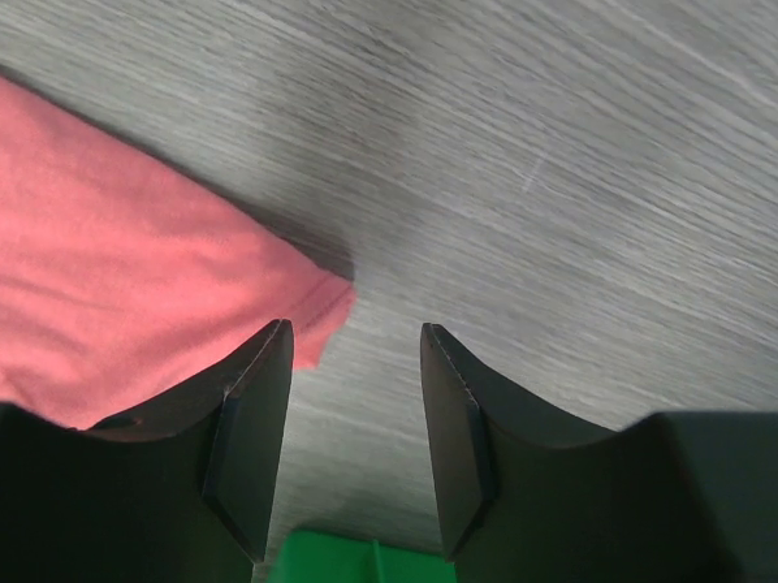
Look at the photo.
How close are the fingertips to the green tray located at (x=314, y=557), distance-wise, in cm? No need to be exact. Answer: 13 centimeters
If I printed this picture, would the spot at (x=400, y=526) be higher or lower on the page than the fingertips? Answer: lower
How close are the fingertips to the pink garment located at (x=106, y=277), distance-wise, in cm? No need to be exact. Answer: 9 centimeters
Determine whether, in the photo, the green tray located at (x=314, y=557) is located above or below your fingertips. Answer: below
